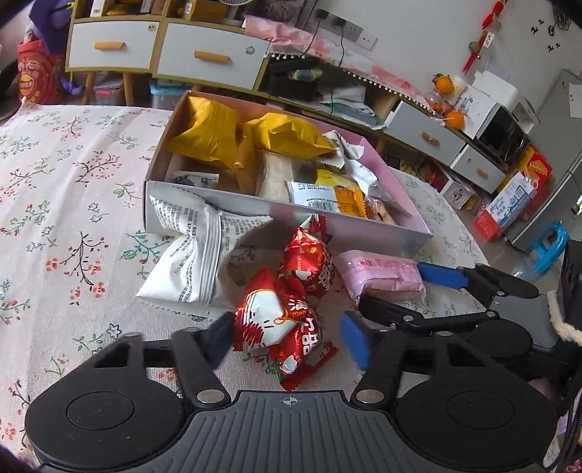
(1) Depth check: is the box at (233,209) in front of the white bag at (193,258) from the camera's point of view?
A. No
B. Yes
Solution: A.
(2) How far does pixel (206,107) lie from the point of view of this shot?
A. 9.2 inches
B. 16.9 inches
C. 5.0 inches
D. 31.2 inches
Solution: A.
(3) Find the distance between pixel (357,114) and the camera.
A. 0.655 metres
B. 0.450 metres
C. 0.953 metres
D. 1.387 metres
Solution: C.
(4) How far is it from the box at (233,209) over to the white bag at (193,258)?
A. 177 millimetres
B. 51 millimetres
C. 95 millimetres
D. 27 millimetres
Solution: B.
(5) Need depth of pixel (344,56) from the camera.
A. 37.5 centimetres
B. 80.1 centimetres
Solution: B.
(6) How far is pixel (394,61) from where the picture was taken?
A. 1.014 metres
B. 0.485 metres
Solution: A.
